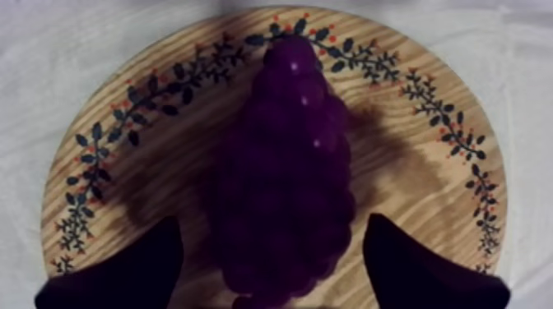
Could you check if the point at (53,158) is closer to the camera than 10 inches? yes
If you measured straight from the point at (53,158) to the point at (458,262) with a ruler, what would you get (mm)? Approximately 258 millimetres.
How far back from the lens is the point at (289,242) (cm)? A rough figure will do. The camera is 12 centimetres from the point at (289,242).
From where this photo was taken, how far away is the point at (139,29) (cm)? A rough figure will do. Depth: 13 centimetres.
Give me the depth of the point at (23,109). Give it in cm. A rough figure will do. 13 centimetres from the camera.
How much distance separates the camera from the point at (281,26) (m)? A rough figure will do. Estimated at 0.14 metres.
